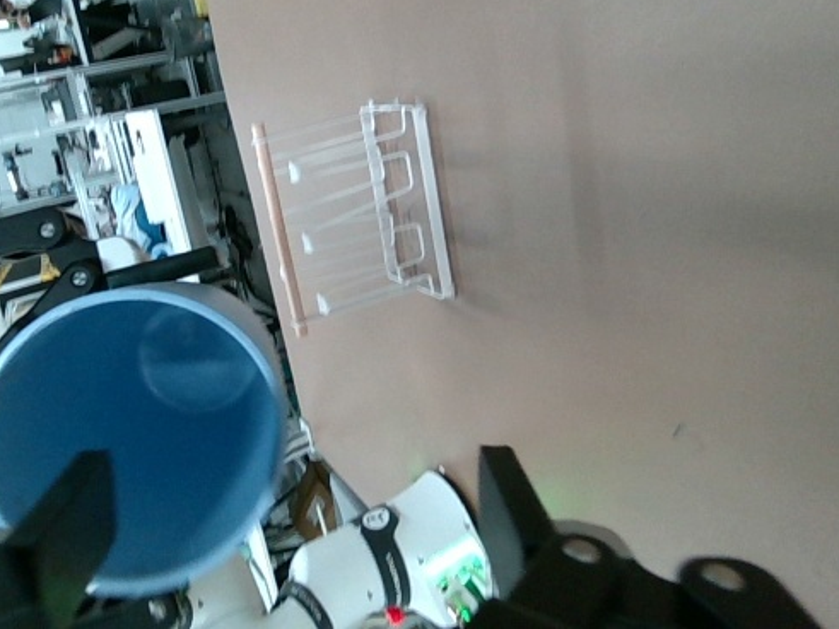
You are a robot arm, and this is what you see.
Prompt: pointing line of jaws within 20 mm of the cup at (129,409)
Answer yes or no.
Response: No.

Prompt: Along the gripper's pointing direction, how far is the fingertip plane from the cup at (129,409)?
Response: Around 38 mm.

